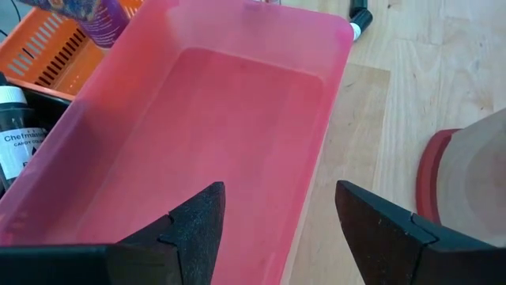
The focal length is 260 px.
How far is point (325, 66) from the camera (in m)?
0.25
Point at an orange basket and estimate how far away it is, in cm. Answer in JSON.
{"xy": [51, 58], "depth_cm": 26.8}
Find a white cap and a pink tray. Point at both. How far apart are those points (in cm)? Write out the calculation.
White cap: pixel (11, 92), depth ≈ 20.4 cm
Pink tray: pixel (199, 110), depth ≈ 25.7 cm
Difference across the image ≈ 14.1 cm
Depth difference = 25.7 − 20.4 = 5.3 cm
Distance = √(difference across the image² + depth difference²) = √(14.1² + 5.3²) = 15.1 cm
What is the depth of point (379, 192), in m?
0.21
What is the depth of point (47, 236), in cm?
20.0
